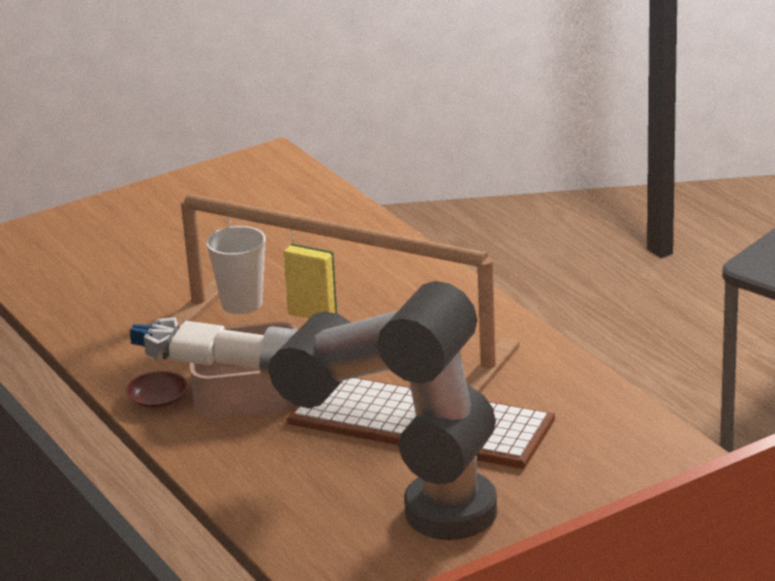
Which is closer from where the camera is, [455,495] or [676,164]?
[455,495]

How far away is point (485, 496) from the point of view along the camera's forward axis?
115.24 inches

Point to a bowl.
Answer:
(157, 388)

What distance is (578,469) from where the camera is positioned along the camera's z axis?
3032 millimetres

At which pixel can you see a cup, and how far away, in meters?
[238, 267], 3.302 meters

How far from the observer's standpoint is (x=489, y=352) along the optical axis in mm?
3234

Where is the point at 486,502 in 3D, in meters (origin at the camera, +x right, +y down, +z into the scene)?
(0.130, 0.278, 2.915)

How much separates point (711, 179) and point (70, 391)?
5.909 ft

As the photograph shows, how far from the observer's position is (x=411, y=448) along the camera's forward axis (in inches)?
112.72

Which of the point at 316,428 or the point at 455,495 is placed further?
the point at 316,428

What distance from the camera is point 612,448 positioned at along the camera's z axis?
3.071m

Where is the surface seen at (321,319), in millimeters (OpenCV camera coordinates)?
(-90, 39, 3004)

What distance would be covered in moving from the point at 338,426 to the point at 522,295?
2.192 metres

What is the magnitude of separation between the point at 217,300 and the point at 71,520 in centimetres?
90.8

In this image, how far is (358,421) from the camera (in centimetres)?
313.1

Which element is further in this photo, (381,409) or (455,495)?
(381,409)

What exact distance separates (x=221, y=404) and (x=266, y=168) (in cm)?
79.5

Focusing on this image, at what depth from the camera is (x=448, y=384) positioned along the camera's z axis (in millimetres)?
2823

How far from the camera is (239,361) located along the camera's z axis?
3.009m
